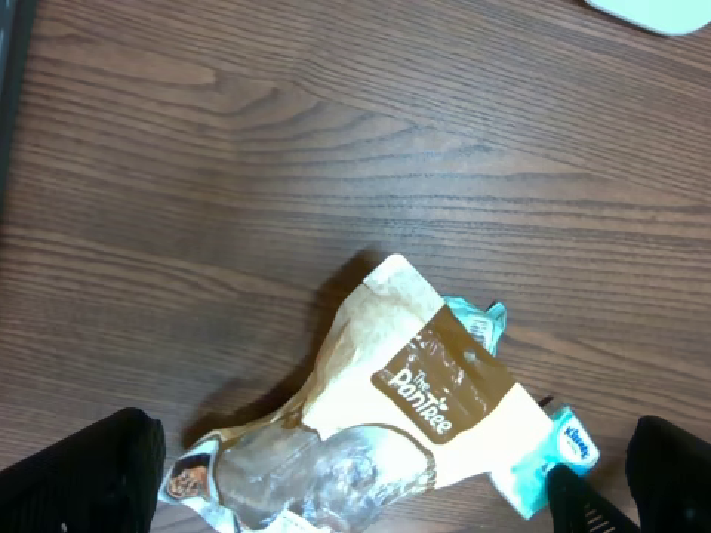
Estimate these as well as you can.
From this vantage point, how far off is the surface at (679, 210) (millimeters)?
344mm
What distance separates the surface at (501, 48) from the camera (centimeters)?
31.8cm
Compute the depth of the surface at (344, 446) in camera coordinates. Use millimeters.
297mm
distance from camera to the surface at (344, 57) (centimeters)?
31.2cm
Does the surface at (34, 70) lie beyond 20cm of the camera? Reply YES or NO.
YES
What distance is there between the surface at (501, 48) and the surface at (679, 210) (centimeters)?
18.2cm
